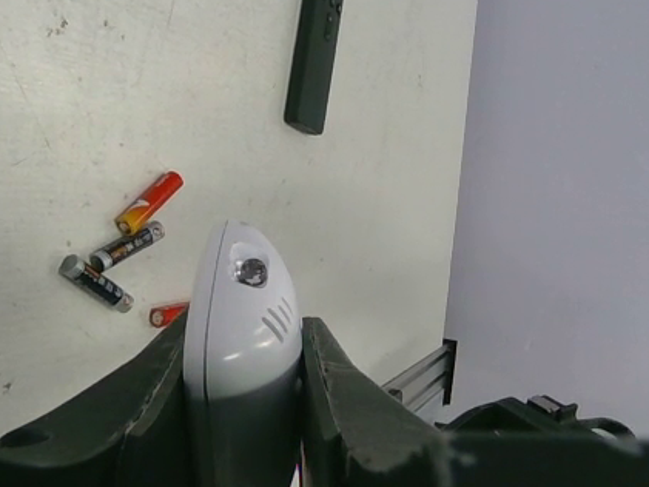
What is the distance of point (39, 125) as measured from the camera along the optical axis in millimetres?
241

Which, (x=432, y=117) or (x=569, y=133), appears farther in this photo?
(x=569, y=133)

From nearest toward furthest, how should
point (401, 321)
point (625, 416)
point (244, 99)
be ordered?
point (244, 99) → point (401, 321) → point (625, 416)

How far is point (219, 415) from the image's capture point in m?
0.108

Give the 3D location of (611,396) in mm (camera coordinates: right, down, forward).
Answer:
(350, 188, 764)

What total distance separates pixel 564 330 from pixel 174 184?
2.055ft

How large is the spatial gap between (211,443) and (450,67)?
0.671 m

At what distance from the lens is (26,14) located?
0.230 metres

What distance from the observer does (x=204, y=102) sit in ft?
1.091

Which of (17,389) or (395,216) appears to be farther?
(395,216)

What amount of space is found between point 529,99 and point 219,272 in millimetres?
756

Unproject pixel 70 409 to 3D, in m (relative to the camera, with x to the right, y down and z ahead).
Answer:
(-0.036, 0.024, 0.083)

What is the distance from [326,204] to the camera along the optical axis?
1.568ft

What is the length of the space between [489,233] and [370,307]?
0.302m

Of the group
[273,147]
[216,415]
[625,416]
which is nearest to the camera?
[216,415]

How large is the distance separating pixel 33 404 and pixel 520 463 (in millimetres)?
266

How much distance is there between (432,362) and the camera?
79.5cm

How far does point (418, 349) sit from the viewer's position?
741mm

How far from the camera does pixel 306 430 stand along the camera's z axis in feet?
0.347

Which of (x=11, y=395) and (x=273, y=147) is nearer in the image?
(x=11, y=395)

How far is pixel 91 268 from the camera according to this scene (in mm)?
268

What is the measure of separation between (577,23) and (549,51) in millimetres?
42

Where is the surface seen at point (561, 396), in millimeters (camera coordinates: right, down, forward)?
(300, 195, 790)
